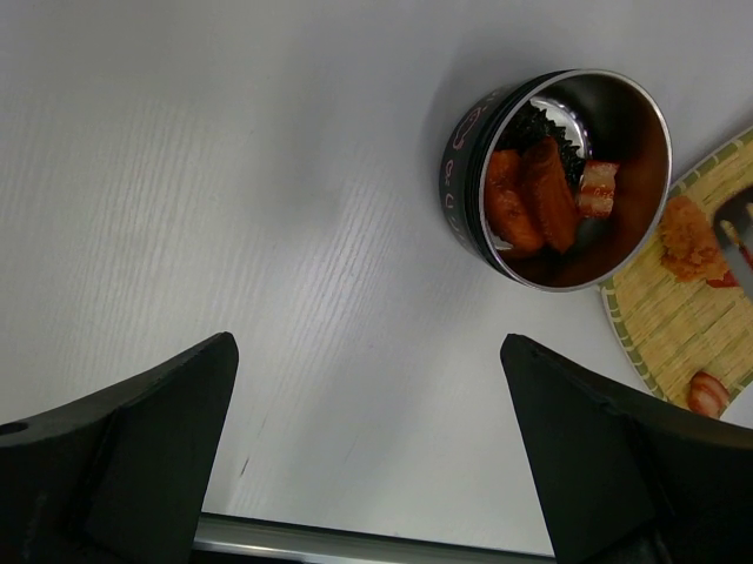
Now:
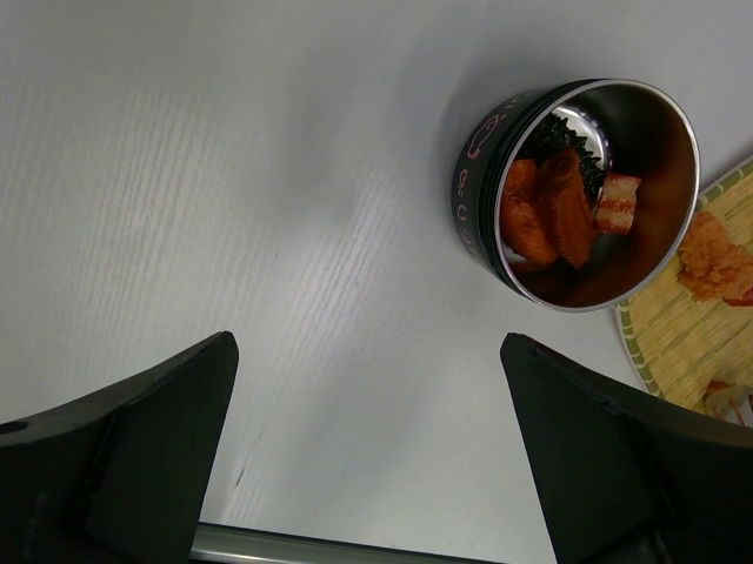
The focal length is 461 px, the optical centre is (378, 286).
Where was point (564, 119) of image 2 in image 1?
[543, 110]
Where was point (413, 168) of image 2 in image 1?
[402, 161]
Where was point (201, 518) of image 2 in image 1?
[205, 512]
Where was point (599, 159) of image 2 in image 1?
[578, 147]
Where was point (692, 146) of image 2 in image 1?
[663, 132]
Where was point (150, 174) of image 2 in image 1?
[152, 172]
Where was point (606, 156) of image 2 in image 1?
[586, 146]
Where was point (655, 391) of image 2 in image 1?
[646, 374]
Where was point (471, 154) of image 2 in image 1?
[456, 145]
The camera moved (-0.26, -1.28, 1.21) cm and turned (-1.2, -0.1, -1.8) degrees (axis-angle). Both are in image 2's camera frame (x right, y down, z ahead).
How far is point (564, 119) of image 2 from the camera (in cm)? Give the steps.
In image 1: (543, 110)
Lens distortion: small
Without the rotation = (543, 110) rotated by (1.2, 0.1, 1.8) degrees = (551, 104)
Disparity in y = 104 − 119 = -15 px
Pixels from centre = 104 − 286 = -182 px
Depth = (focal length × move down − pixels from centre × move ahead) / disparity = (461 × (-1.28) − (-182) × 1.21) / (-15) = (-590.08 − (-220.22)) / (-15) = -369.86 / (-15) = 24.7 cm
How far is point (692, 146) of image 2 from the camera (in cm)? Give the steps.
In image 1: (663, 132)
Lens distortion: small
Without the rotation = (663, 132) rotated by (1.2, 0.1, 1.8) degrees = (671, 130)
Disparity in x = 671 − 692 = -21 px
Pixels from centre = 671 − 378 = 293 px
Depth = (focal length × move right − pixels from centre × move ahead) / disparity = (461 × (-0.26) − 293 × 1.21) / (-21) = (-119.86 − 354.53) / (-21) = -474.39 / (-21) = 22.6 cm
